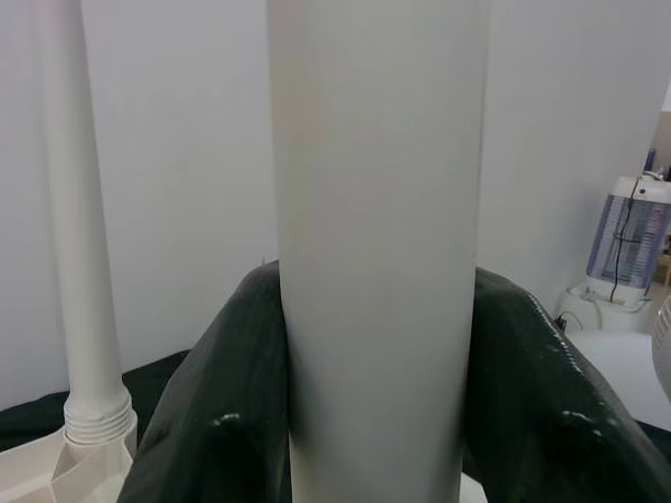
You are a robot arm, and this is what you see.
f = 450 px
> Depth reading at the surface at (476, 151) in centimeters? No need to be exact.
Its depth is about 7 cm.
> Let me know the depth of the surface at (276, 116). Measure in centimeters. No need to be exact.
Roughly 7 cm.
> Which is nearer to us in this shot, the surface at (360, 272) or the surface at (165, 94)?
The surface at (360, 272) is the nearer one.
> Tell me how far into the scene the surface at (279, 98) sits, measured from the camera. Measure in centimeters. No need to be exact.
The camera is 7 cm from the surface at (279, 98).
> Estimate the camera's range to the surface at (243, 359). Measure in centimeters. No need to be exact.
Depth: 6 cm.
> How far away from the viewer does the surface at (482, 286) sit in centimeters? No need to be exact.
Its depth is about 8 cm.
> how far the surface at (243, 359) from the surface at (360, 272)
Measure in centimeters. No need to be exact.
That's roughly 2 cm.
